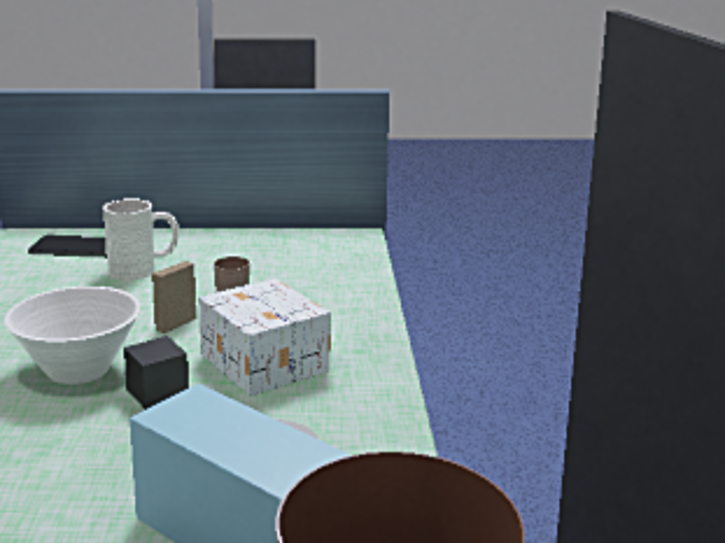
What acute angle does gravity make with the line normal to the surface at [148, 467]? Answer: 90°.
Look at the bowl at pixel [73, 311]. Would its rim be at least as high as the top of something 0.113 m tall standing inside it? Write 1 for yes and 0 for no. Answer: 0
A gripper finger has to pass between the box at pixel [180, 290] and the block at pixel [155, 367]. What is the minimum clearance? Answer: 0.109 m.
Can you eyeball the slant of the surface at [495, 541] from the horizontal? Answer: 88°.
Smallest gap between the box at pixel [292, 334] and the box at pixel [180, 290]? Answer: 0.073 m.
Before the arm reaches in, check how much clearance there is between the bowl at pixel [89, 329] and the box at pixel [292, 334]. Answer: 0.066 m.
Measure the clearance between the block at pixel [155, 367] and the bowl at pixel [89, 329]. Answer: 0.013 m.
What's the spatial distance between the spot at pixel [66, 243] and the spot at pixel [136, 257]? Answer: 0.181 m.
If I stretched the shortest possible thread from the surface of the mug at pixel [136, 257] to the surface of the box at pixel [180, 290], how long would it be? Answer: 0.148 m.
